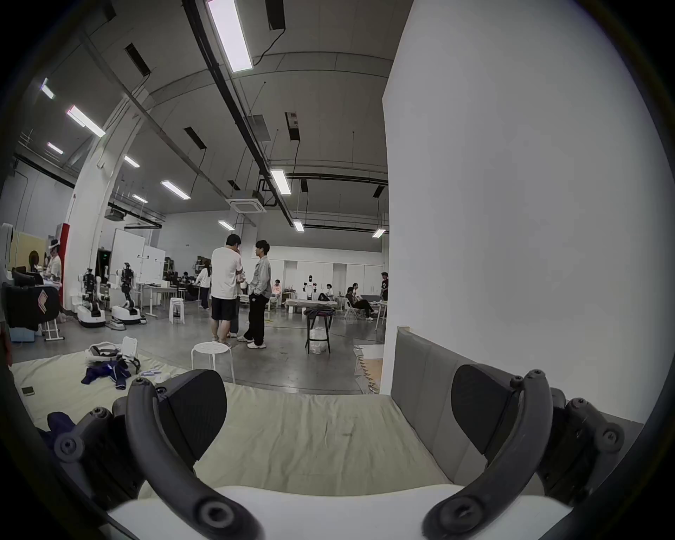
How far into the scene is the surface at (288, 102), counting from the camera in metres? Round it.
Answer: Around 3.7 meters
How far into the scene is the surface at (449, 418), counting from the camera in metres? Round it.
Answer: Around 0.4 meters
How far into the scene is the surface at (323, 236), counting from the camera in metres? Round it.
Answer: Around 9.2 meters
